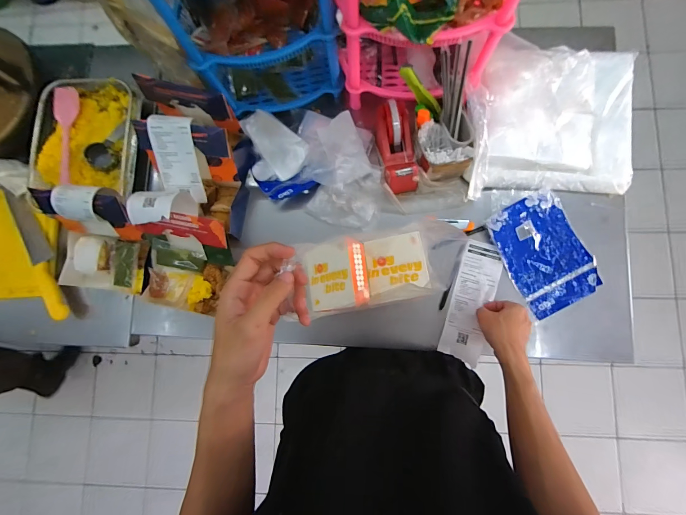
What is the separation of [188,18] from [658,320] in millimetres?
2187

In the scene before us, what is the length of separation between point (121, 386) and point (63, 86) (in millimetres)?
1527

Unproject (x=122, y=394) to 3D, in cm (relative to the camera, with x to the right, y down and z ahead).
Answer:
(-115.7, 72.0, 162.0)

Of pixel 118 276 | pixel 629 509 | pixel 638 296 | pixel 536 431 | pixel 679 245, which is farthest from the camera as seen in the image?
pixel 638 296

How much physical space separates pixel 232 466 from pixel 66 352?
1.75m

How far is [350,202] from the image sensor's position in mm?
618

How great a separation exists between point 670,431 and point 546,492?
157.1 cm

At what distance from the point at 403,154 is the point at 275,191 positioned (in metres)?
0.27

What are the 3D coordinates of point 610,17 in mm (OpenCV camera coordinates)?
(1409, -1262, 1622)

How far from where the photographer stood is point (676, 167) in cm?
160.6

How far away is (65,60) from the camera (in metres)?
0.70

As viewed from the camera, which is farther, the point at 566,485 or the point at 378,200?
the point at 378,200

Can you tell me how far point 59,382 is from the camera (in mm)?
1521

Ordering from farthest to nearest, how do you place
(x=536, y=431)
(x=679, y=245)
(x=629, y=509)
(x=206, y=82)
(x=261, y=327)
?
1. (x=679, y=245)
2. (x=629, y=509)
3. (x=206, y=82)
4. (x=536, y=431)
5. (x=261, y=327)

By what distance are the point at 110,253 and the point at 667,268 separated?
7.107ft

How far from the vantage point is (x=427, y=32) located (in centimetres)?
44.5

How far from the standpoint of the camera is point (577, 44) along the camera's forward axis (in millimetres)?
653

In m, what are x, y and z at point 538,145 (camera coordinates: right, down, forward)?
(0.375, -0.214, 0.589)

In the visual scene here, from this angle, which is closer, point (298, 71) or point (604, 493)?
point (298, 71)

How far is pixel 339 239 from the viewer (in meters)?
0.48

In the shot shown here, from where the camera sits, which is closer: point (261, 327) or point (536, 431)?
point (261, 327)

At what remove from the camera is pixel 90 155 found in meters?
0.66

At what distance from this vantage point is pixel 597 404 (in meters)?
1.37
